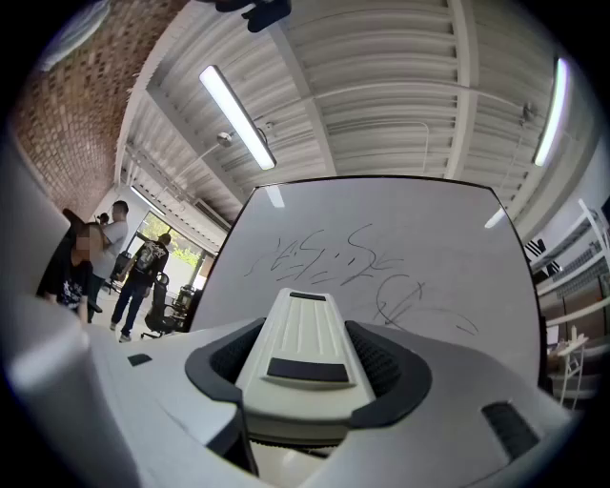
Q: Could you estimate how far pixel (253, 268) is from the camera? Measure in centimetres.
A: around 46.2 centimetres
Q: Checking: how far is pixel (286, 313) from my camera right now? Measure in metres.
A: around 0.090 metres
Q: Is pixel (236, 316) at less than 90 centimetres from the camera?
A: yep
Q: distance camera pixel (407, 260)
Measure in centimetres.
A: around 34.4 centimetres
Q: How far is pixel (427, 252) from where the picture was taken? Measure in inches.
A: around 13.3 inches
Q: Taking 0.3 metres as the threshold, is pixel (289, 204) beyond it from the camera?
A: yep
